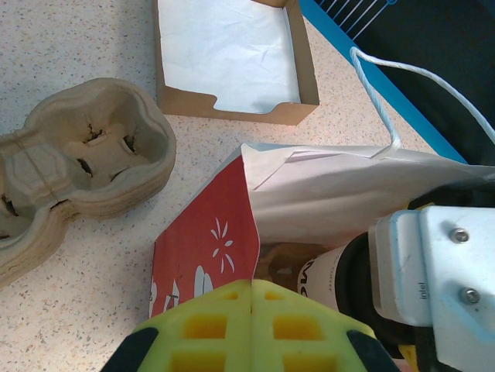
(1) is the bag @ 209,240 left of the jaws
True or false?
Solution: True.
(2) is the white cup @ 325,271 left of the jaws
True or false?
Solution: False.
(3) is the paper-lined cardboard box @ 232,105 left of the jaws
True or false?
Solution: True.
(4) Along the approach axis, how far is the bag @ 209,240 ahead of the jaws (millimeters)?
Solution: 40 mm.
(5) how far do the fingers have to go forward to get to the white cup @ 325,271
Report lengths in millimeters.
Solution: 111 mm.
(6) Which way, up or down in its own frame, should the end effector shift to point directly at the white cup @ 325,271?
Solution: Down.
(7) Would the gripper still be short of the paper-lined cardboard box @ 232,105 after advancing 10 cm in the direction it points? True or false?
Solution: True.
